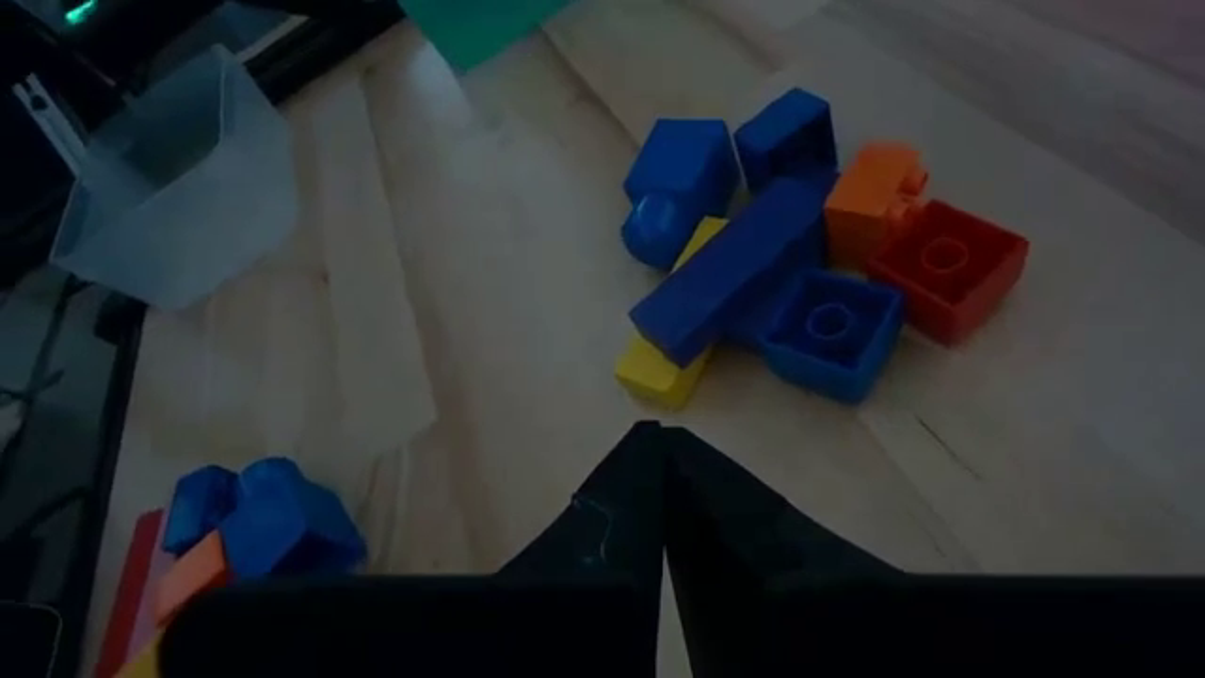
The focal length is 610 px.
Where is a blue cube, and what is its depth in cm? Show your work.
Pixel: (784, 140)
Opposite edges: (736, 147), (833, 131)
Size in the image = sqrt((833 - 736)^2 + (147 - 131)^2) = 98 px
Actual size ≈ 3.8 cm
Depth = focal length * actual size / size in the image = 610 * 3.8 / 98 = 23.7 cm
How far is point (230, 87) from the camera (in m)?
0.402
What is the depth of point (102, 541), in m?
0.305
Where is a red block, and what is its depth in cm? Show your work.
Pixel: (951, 262)
Opposite edges: (906, 310), (995, 224)
Size in the image = sqrt((995 - 906)^2 + (310 - 224)^2) = 124 px
Actual size ≈ 3.6 cm
Depth = focal length * actual size / size in the image = 610 * 3.6 / 124 = 17.7 cm
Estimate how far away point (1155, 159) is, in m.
0.198
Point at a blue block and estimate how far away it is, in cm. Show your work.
Pixel: (835, 330)
Opposite edges: (781, 311), (890, 354)
Size in the image = sqrt((890 - 781)^2 + (354 - 311)^2) = 117 px
Actual size ≈ 3.5 cm
Depth = focal length * actual size / size in the image = 610 * 3.5 / 117 = 18.2 cm
